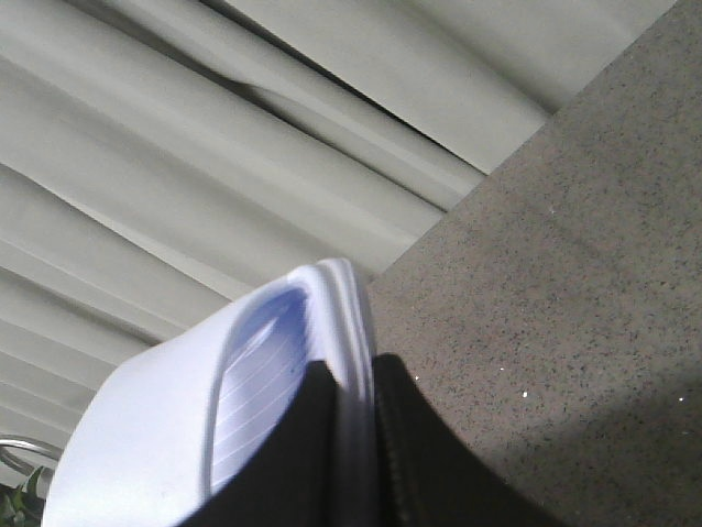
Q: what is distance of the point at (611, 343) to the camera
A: It's about 0.345 meters away.
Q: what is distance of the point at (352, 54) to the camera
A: It's about 0.549 meters away.
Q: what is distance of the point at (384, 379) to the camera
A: It's about 0.101 meters away.
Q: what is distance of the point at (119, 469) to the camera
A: It's about 0.157 meters away.
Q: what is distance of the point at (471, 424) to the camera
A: It's about 0.428 meters away.
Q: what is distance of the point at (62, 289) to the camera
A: It's about 0.907 meters away.
